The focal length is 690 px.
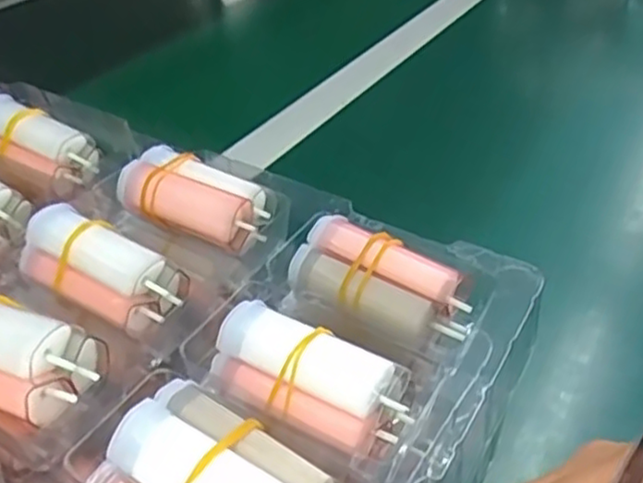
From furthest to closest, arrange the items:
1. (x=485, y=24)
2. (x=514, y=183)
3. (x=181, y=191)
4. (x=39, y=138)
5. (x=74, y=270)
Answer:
(x=514, y=183) > (x=485, y=24) > (x=39, y=138) > (x=181, y=191) > (x=74, y=270)

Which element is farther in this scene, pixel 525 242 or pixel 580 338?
pixel 525 242

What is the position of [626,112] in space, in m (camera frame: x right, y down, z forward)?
(0.410, -0.173, 0.921)

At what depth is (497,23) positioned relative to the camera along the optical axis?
34.95 inches

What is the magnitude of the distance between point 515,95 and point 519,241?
0.26m

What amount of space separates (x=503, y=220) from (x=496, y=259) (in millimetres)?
870

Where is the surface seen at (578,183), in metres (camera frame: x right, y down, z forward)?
(0.381, -0.086, 1.017)

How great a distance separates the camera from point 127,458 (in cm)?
20.1

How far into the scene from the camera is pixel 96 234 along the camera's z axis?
0.27 m

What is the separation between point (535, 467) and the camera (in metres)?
0.32

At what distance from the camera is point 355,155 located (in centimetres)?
112.4

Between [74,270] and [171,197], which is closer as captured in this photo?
[74,270]

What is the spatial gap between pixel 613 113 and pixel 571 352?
664mm

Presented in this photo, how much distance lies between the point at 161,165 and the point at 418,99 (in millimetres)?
772

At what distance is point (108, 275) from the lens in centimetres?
26.1

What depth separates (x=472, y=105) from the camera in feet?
3.28

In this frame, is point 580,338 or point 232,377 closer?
point 232,377

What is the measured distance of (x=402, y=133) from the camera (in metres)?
1.08

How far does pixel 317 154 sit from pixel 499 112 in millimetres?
305

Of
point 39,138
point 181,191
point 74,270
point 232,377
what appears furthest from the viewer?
point 39,138

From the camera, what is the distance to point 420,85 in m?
1.02

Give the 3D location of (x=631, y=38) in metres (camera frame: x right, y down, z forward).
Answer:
(0.388, -0.254, 0.860)

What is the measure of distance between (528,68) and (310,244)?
74.3 cm
